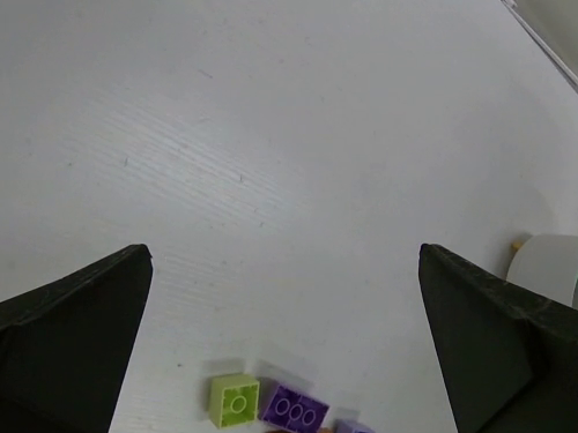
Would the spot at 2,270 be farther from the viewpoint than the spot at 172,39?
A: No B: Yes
A
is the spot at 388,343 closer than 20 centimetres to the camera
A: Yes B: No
B
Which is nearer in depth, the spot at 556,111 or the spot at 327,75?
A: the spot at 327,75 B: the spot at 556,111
A
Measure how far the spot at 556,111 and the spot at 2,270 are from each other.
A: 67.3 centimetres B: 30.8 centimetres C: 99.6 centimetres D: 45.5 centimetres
A
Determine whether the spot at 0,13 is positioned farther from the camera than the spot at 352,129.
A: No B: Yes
A
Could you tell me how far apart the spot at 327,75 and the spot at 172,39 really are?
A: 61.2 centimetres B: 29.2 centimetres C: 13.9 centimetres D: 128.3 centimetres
C
